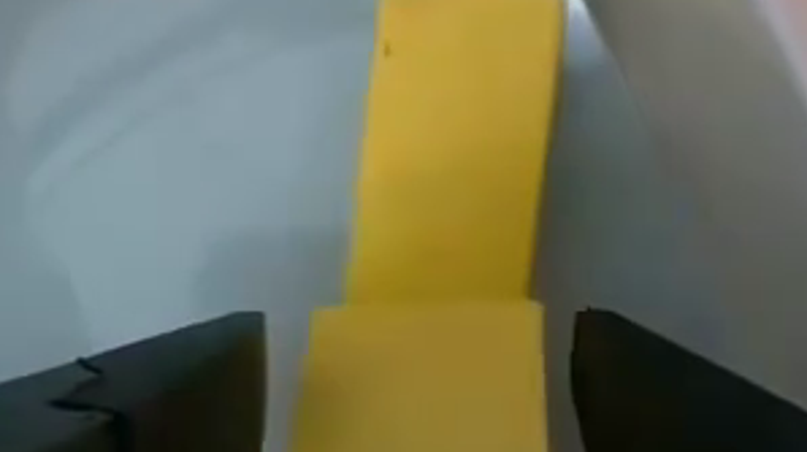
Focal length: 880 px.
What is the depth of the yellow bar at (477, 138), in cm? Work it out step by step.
Actual size ≈ 2.3 cm
Edges: (365, 125), (548, 147)
Size in the image = √((548 − 365)² + (147 − 125)²) = 184 px
Depth = focal length × actual size ÷ size in the image = 880 × 2.3 ÷ 184 = 11.0 cm
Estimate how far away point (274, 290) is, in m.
0.140
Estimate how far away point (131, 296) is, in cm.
14.5
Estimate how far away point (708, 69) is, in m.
0.128
